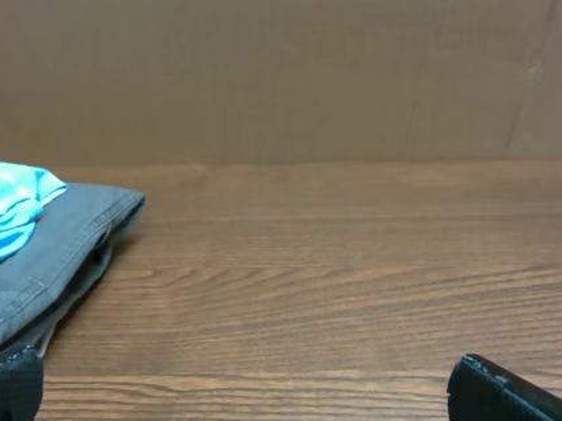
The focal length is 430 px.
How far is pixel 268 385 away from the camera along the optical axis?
0.289 m

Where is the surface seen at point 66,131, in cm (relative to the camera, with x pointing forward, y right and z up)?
(57.6, -29.7, 10.9)

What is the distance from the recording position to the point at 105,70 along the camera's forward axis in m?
0.538

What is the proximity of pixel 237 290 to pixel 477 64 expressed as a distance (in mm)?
431

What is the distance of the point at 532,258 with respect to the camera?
1.406ft

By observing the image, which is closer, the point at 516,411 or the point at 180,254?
the point at 516,411

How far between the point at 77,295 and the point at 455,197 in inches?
17.04

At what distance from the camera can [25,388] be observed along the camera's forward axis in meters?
0.084

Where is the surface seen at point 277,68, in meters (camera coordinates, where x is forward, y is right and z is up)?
(0.551, -0.006, 0.181)

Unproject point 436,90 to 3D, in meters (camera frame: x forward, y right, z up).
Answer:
(0.583, 0.203, 0.157)

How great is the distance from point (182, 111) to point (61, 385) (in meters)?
0.386

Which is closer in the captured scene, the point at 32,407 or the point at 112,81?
the point at 32,407

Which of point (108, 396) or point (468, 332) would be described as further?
point (468, 332)

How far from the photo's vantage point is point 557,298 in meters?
0.379

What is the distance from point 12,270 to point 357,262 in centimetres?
29.2

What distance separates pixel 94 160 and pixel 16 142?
0.109 metres

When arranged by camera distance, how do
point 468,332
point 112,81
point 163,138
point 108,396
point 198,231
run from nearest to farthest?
point 108,396, point 468,332, point 198,231, point 112,81, point 163,138

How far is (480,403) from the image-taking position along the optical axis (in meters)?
0.086

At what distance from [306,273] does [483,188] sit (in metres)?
0.292

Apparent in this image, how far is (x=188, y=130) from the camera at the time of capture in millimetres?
586

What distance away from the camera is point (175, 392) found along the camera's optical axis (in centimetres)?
28.1

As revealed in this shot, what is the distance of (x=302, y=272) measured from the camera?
1.316 ft

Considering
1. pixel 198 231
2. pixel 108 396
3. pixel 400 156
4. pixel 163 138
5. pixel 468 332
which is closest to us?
pixel 108 396
